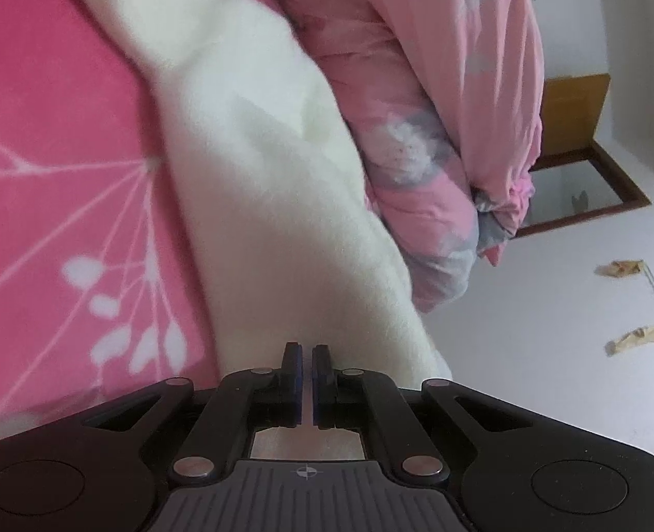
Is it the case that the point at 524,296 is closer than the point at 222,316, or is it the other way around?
the point at 222,316

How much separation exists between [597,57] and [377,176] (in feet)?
8.49

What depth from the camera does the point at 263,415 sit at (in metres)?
0.09

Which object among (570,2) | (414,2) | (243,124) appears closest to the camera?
(243,124)

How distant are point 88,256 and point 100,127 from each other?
5.5cm

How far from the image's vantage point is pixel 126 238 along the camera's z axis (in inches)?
5.34

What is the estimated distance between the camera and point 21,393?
0.254 ft

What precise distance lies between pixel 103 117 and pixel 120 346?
0.302 ft

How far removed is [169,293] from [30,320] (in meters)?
0.07

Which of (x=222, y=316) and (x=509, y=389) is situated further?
(x=509, y=389)

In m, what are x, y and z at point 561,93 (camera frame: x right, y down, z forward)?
(1.460, -1.053, 1.890)

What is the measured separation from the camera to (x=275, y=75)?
10.13 inches

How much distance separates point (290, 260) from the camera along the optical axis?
0.15 metres

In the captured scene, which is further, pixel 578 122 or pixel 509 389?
pixel 578 122

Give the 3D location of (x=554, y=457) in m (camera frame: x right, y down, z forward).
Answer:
(0.045, 0.038, 0.060)

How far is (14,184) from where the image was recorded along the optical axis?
0.287ft

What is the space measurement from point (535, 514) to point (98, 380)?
0.12 metres

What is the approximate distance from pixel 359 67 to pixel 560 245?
1861mm

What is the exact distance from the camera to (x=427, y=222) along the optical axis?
27.26 inches

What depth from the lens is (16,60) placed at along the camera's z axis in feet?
0.28

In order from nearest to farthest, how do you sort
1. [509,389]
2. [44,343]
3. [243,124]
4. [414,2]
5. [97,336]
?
[44,343] → [97,336] → [243,124] → [414,2] → [509,389]

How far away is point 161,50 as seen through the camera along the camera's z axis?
0.508 feet

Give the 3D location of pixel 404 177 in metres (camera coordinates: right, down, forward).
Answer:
(0.126, -0.143, 0.609)
